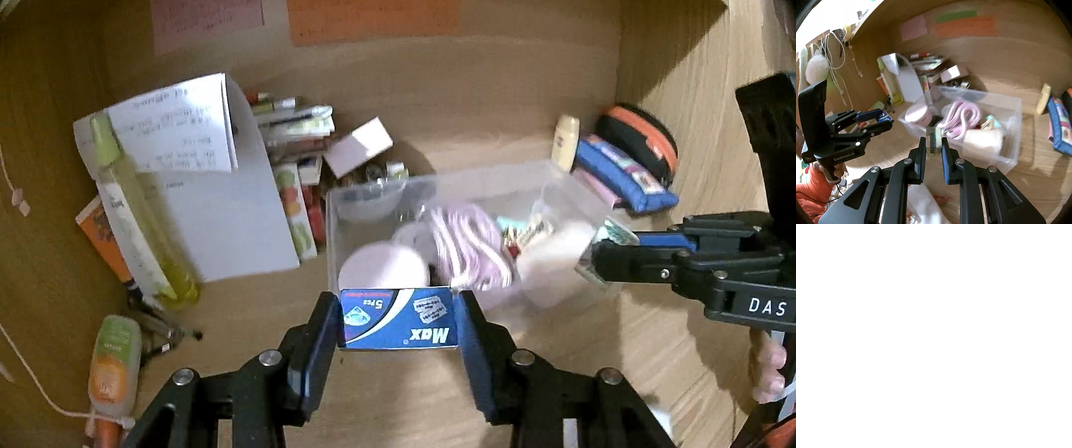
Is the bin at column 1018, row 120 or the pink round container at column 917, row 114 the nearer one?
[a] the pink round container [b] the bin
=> [b]
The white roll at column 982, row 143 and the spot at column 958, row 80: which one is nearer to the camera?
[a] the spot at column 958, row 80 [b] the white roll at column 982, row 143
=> [b]
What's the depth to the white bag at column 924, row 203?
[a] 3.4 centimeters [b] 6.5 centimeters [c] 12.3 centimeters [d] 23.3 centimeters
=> [c]
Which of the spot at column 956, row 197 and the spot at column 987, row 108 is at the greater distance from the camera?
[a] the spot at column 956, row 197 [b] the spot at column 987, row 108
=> [b]
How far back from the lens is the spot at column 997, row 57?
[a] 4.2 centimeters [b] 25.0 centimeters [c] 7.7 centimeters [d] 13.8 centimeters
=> [b]
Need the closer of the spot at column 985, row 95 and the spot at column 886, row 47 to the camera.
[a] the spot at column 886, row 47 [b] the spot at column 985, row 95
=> [b]
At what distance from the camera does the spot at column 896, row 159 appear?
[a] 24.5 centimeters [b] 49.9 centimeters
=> [a]
